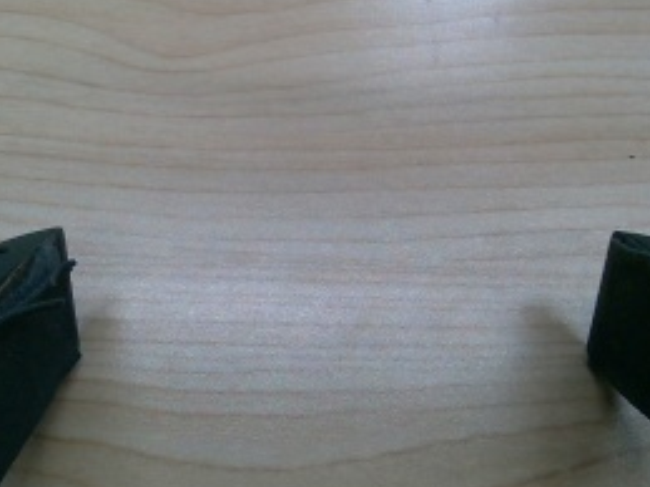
Using depth, how far is the point at (x=26, y=355) from the point at (x=422, y=422) (inches)?
=> about 2.5 inches
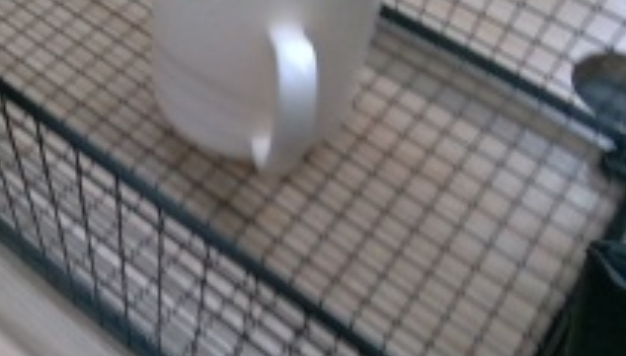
Using depth, how far is the point at (x=369, y=153) from the point at (x=505, y=205) (inches)?
=> about 2.3 inches
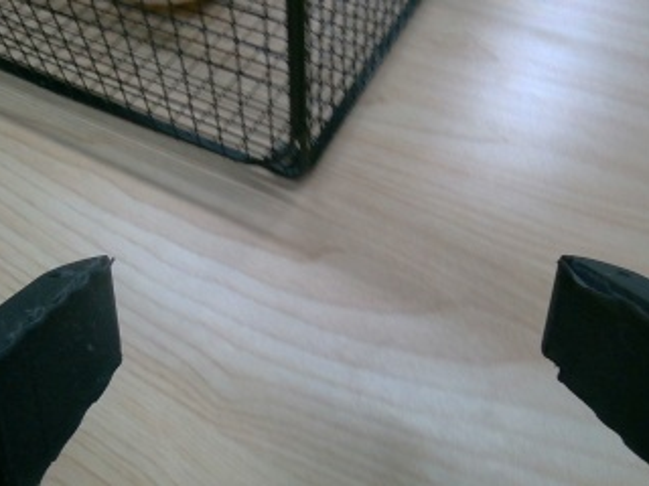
Using depth, how far is the point at (x=35, y=393) from the point at (x=524, y=106) (inches)?
=> about 9.8 inches
